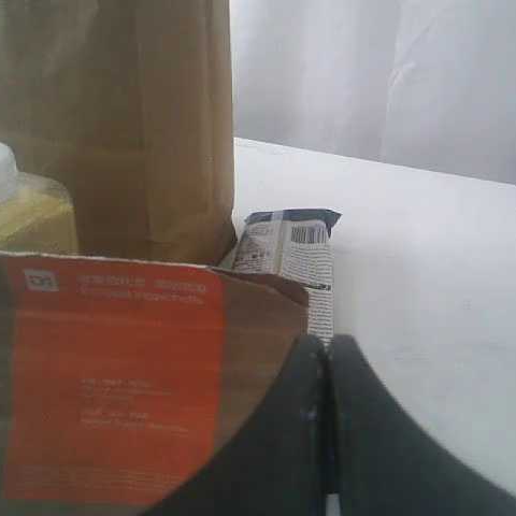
the bottle at column 22, row 210 lateral side vs the fingertips	Left.
gripper advance to level with the bag at column 105, row 94	8.6 inches.
left-right and up-down from the gripper axis to the bag at column 105, row 94	4.8 inches left, then 1.6 inches up.
